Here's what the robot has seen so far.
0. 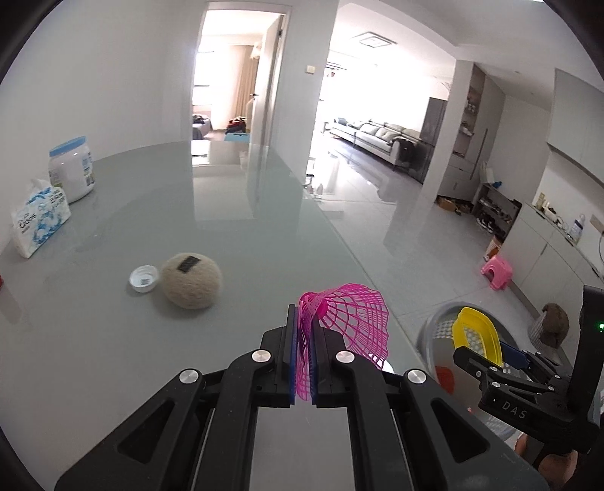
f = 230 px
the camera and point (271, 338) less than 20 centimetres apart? Yep
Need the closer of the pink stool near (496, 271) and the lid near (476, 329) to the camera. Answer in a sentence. Of the lid near (476, 329) and the pink stool near (496, 271), the one nearer the lens is the lid.
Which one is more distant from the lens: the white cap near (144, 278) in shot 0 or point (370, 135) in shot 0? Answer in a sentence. For the white cap near (144, 278) in shot 0 versus point (370, 135) in shot 0, the deeper object is point (370, 135) in shot 0.
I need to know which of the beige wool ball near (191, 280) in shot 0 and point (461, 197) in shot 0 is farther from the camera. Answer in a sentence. Of the pair the beige wool ball near (191, 280) in shot 0 and point (461, 197) in shot 0, the one farther out is point (461, 197) in shot 0.
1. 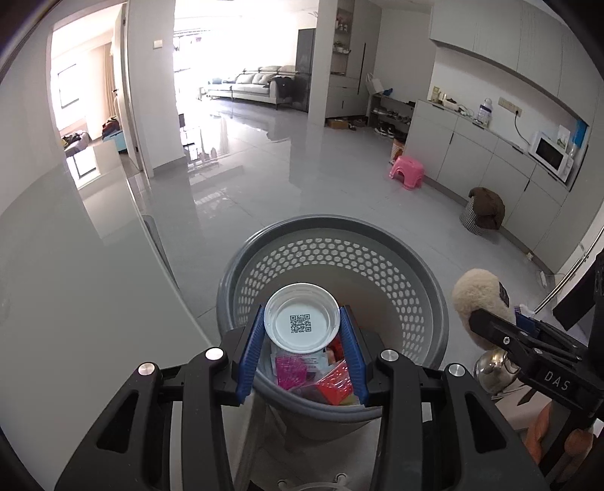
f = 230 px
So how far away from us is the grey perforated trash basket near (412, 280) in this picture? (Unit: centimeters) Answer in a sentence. Relative to the camera, the grey perforated trash basket near (412, 280) sits at a depth of 29.9 centimetres.
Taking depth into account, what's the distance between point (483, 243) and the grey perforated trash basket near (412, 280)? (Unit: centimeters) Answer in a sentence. Measured in 3D, the distance from point (483, 243) to the grey perforated trash basket near (412, 280) is 182.8 centimetres.
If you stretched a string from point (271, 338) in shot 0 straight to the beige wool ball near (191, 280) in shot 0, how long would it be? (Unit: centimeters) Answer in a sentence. The distance of point (271, 338) in shot 0 from the beige wool ball near (191, 280) in shot 0 is about 17.2 centimetres.
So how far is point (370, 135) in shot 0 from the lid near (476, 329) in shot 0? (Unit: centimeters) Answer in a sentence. Measured point to point, point (370, 135) in shot 0 and the lid near (476, 329) in shot 0 are 585.9 centimetres apart.
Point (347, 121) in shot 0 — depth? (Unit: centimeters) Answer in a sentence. Point (347, 121) in shot 0 lies at roughly 589.9 centimetres from the camera.
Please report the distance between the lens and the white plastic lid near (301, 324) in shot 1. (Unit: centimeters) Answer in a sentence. The depth of the white plastic lid near (301, 324) in shot 1 is 12.3 centimetres.
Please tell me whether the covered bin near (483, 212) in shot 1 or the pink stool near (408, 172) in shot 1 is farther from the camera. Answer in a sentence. Between the covered bin near (483, 212) in shot 1 and the pink stool near (408, 172) in shot 1, the one lying at greater depth is the pink stool.
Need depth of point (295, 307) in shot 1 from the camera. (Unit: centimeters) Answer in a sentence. Measured from the camera, point (295, 307) in shot 1 is 13.0 centimetres away.
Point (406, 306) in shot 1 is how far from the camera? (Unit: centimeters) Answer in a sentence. From the lens, point (406, 306) in shot 1 is about 31.3 centimetres away.
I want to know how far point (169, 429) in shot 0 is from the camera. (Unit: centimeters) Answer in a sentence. The range from the camera to point (169, 429) in shot 0 is 3.9 centimetres.
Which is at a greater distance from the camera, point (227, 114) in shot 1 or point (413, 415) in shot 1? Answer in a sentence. Of point (227, 114) in shot 1 and point (413, 415) in shot 1, the camera is farther from point (227, 114) in shot 1.
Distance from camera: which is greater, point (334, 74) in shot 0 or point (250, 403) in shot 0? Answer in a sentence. Between point (334, 74) in shot 0 and point (250, 403) in shot 0, the one lying at greater depth is point (334, 74) in shot 0.
